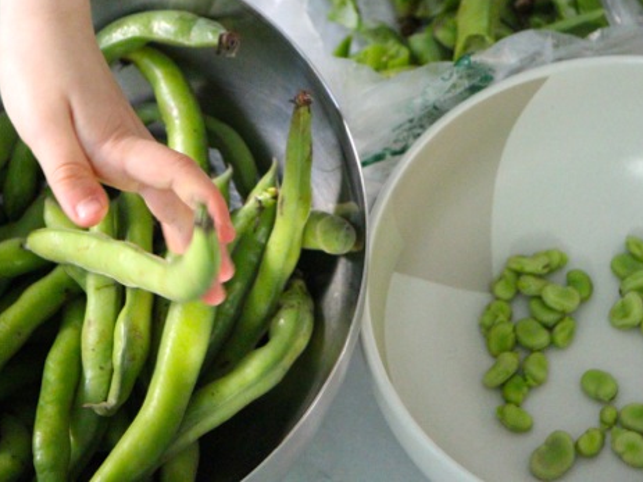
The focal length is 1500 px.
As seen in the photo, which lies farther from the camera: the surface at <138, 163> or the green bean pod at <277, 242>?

green bean pod at <277, 242>

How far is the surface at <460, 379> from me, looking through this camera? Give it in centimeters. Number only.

67.5

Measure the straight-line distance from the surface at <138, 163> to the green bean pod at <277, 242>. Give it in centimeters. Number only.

11.6

